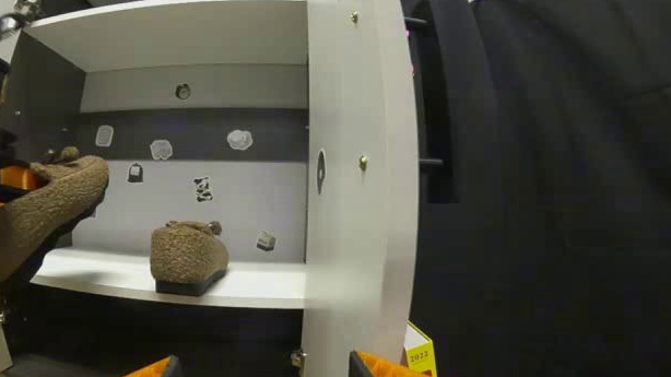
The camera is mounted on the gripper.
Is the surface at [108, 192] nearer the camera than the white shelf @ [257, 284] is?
no
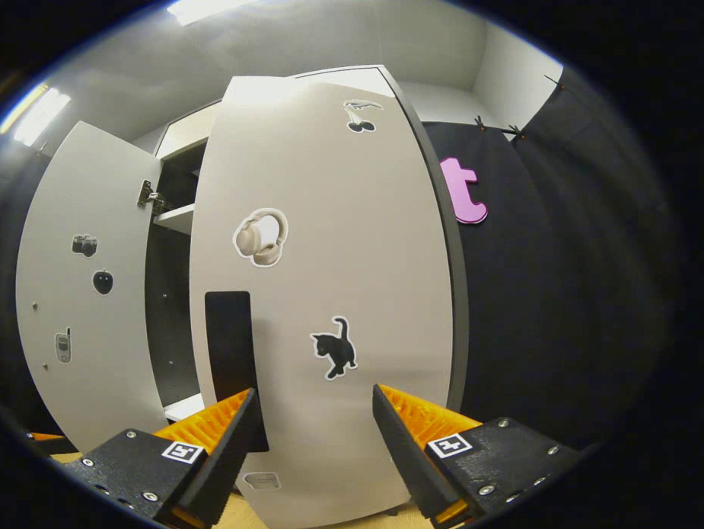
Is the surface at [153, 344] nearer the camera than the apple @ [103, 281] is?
no
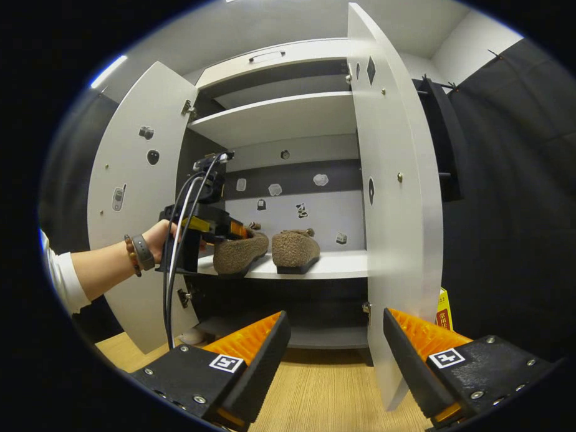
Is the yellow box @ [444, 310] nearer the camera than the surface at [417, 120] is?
no
